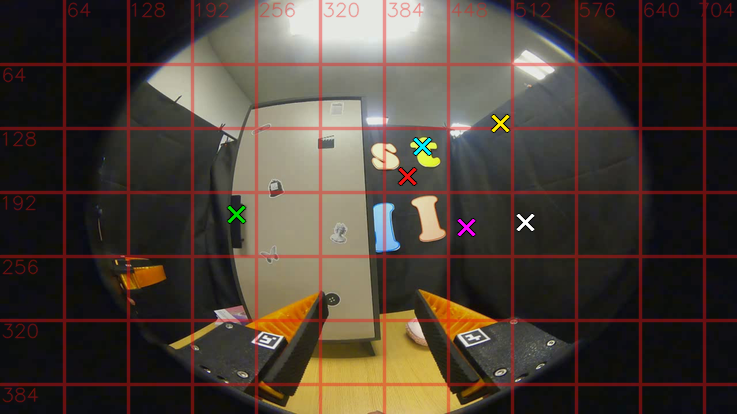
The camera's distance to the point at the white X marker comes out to 64.2 cm.
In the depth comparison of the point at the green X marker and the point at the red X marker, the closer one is the point at the green X marker.
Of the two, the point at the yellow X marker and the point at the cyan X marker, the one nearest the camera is the point at the yellow X marker.
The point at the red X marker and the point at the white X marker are 75.6 cm apart.
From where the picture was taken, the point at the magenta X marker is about 99.1 cm away.
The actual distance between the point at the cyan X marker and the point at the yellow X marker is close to 58.9 cm.
